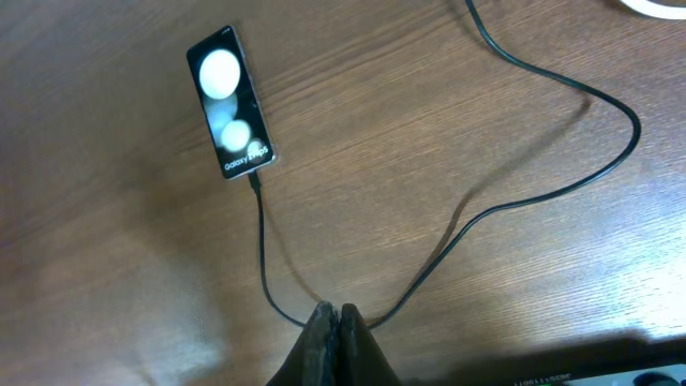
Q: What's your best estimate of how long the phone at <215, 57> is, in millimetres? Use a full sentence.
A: The real-world length of the phone at <215, 57> comes to approximately 166 millimetres.
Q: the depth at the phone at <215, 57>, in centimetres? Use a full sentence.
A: The z-distance from the camera to the phone at <215, 57> is 40.0 centimetres.
